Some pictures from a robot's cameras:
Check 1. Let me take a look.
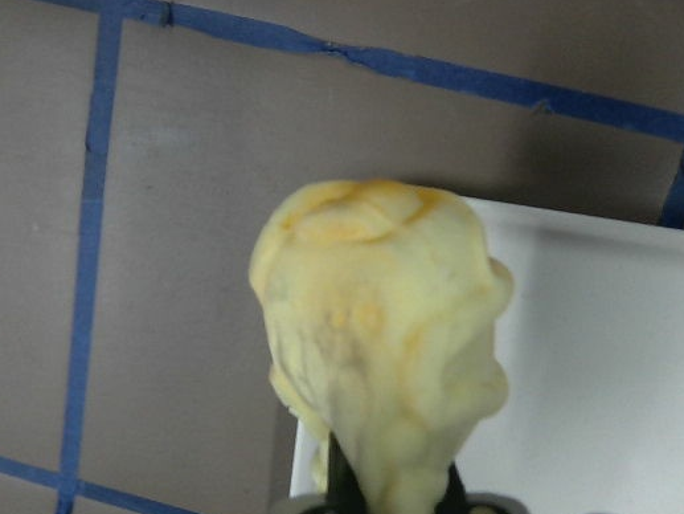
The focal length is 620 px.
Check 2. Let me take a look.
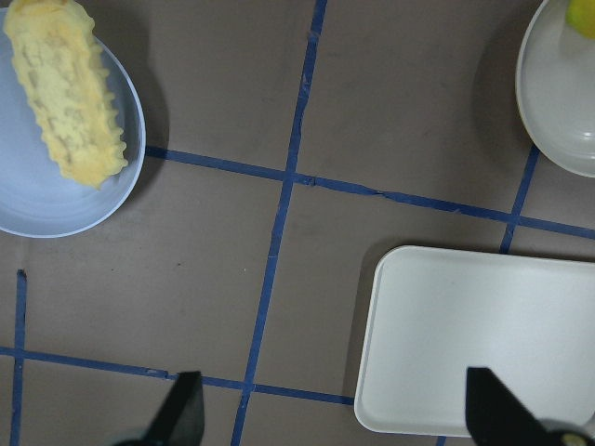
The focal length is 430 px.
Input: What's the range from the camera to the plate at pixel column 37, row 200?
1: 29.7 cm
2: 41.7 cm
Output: 2
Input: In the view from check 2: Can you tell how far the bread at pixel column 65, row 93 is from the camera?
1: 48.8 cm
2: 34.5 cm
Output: 2
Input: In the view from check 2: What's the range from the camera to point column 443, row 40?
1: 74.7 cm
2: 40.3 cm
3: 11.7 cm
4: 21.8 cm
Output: 2
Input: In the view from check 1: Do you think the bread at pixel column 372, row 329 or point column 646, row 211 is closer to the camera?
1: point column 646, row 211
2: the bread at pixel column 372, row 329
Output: 2
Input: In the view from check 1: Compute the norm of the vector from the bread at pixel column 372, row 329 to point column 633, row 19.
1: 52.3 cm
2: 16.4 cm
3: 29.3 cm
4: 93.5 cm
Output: 2
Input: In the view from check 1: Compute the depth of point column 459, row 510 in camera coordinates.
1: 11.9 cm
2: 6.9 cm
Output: 1
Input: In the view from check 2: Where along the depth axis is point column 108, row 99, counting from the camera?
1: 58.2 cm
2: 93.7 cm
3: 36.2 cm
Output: 3
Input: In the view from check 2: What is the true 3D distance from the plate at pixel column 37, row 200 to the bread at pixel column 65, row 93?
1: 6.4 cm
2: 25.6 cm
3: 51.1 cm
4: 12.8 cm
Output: 4
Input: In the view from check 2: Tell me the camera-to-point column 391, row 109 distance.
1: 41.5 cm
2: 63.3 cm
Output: 1
